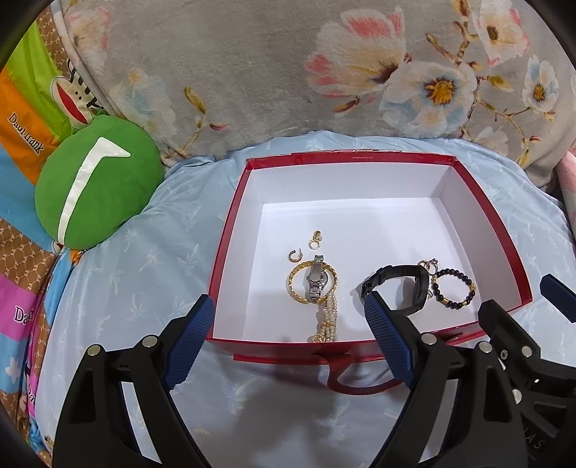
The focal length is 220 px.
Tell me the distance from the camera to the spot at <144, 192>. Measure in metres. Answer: 0.437
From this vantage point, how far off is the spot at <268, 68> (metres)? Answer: 0.300
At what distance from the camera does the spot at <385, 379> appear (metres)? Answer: 0.179
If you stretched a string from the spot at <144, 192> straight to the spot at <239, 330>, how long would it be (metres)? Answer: 0.408
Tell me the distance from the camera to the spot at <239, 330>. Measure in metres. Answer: 0.226
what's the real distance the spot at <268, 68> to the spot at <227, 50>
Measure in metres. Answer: 0.079
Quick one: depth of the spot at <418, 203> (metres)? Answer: 0.325
